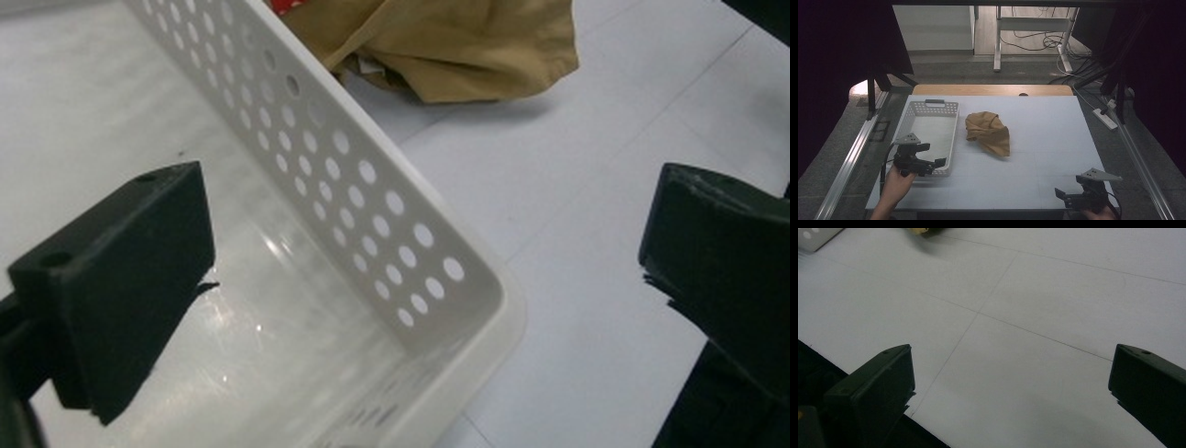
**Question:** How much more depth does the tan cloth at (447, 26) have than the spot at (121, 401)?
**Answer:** 19.2 centimeters

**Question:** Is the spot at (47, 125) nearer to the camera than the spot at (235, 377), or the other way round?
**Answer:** the spot at (235, 377)

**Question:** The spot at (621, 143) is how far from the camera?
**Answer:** 31.8 centimeters

